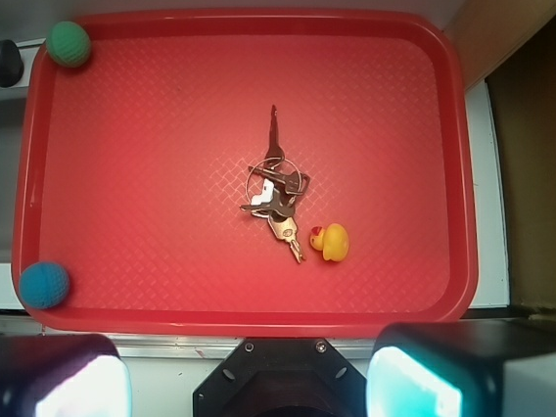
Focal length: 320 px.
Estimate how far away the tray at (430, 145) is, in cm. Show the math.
Actual size: about 44.5 cm
Opposite edges: (20, 171), (471, 175)
Size in pixels = sqrt((471 - 20)^2 + (175 - 171)^2) = 451 px
Distance = focal length * actual size / size in pixels = 320 * 44.5 / 451 = 31.6 cm
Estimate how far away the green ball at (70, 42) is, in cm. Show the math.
Actual size: about 4.6 cm
Opposite edges: (53, 60), (84, 29)
Size in pixels = sqrt((84 - 53)^2 + (60 - 29)^2) = 44 px
Distance = focal length * actual size / size in pixels = 320 * 4.6 / 44 = 33.5 cm
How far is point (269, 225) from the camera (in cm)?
30.5
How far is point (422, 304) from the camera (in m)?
0.30
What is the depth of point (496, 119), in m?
0.31
